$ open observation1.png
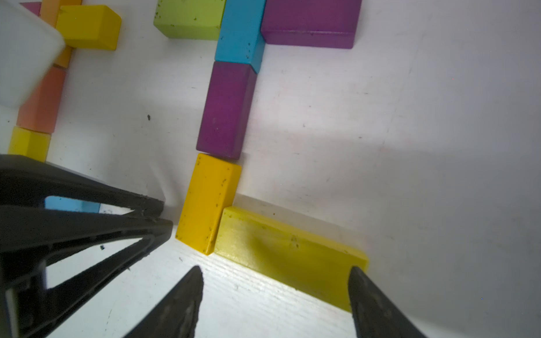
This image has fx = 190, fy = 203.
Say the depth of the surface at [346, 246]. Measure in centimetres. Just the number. 11.8
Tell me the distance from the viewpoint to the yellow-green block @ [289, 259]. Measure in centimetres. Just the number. 11.7
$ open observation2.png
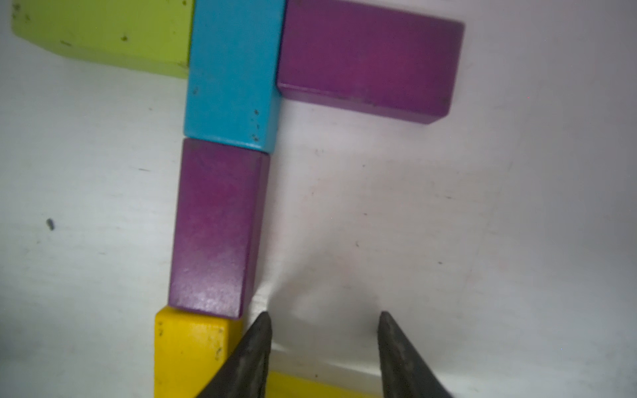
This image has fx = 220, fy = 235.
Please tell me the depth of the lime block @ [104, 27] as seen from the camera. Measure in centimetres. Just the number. 7.5
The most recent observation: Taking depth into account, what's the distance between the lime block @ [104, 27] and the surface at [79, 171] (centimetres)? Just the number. 5.5
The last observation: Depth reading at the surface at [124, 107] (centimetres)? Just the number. 9.1
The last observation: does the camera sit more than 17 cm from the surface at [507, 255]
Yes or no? no
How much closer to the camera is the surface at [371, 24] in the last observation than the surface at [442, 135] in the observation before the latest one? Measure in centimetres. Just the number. 3.5
